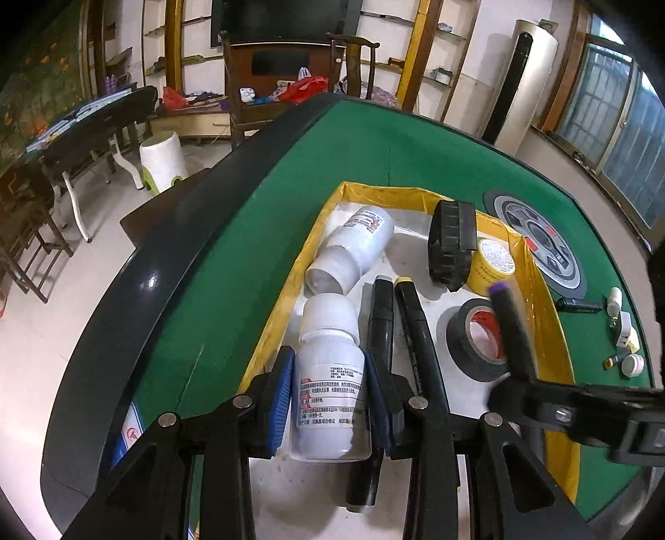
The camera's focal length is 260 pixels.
If the image were cropped to keep only x < width / 2, would the black tape roll at (474, 364) be cut out? yes
If a tool must reach the white bottle at (328, 400) from the side facing the black tape roll at (474, 364), is that left or right, from the camera's view? right
To wedge a folded napkin into the gap between the white bottle at (328, 400) and the yellow tape roll at (493, 265), which side of the white bottle at (328, 400) should it go against, from the camera's view: left or right? right
With equal real widths, which would appear narrower in the image: the black tape roll at (474, 364) or the white bottle at (328, 400)? the black tape roll
